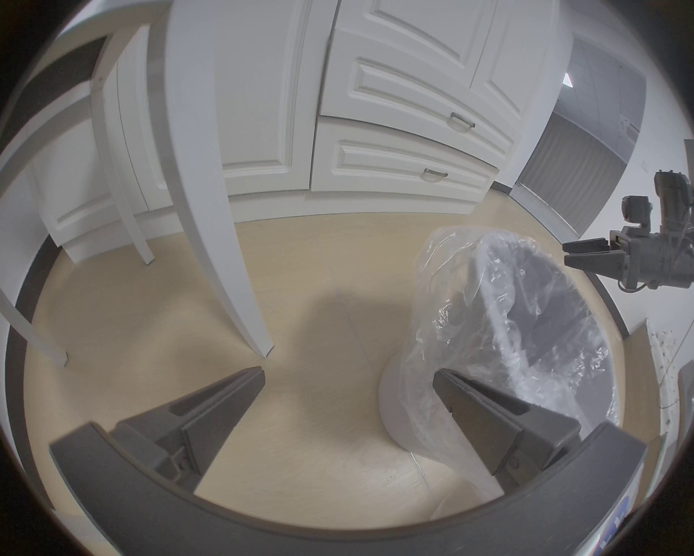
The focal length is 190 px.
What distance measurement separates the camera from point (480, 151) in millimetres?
482

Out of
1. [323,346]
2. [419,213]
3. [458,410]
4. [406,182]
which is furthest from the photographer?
[419,213]

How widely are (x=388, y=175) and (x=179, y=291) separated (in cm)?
58.4

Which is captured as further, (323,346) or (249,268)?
(249,268)

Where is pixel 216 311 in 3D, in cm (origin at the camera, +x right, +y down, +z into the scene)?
(-23.2, 5.7, 29.0)

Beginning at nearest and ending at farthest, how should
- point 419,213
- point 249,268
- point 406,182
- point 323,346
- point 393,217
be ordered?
point 323,346
point 249,268
point 406,182
point 393,217
point 419,213

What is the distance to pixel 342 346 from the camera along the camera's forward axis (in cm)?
30.1

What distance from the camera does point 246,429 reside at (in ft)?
0.627

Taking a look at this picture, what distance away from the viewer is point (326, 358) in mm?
282

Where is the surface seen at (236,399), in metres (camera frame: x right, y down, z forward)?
(-0.048, 0.052, 0.065)

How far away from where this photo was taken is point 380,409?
9.45 inches

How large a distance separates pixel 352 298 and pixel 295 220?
0.906ft

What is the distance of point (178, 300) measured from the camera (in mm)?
281

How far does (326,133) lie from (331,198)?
0.180 m

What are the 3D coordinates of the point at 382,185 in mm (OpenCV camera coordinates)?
(103, -269, 507)

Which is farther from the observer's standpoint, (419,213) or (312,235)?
(419,213)

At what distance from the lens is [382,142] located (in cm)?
39.8

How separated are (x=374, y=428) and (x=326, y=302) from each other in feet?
0.741

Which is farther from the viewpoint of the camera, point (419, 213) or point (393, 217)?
point (419, 213)

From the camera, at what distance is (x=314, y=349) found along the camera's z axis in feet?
0.947

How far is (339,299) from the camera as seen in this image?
35.9 cm

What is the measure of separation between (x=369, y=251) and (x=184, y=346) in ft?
1.420

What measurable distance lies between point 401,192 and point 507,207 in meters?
1.413
